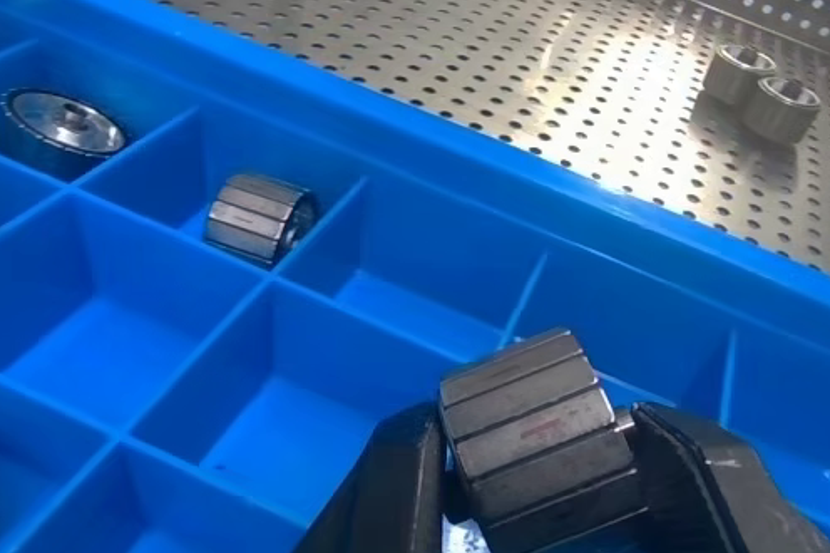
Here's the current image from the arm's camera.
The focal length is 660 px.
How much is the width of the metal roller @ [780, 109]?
3.6 centimeters
